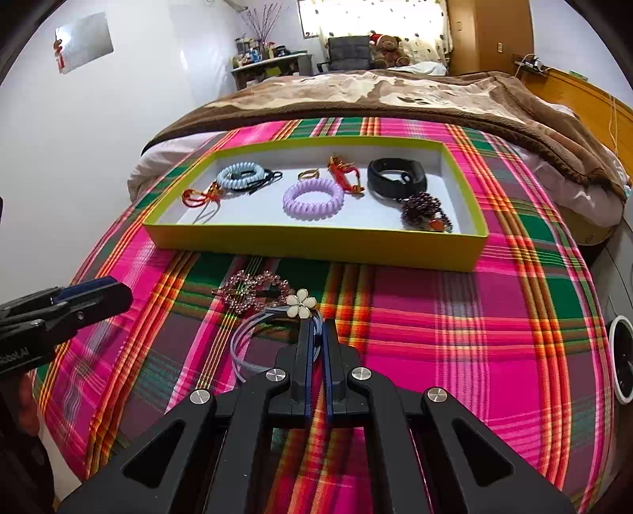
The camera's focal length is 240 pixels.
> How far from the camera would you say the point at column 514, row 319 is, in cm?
around 11.4 cm
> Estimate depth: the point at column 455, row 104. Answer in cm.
around 68.9 cm
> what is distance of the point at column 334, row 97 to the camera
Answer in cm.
around 73.1 cm
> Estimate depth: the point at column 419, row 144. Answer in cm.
around 21.6 cm
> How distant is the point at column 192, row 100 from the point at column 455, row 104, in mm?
around 1869 mm
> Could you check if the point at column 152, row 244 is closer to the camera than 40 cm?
yes
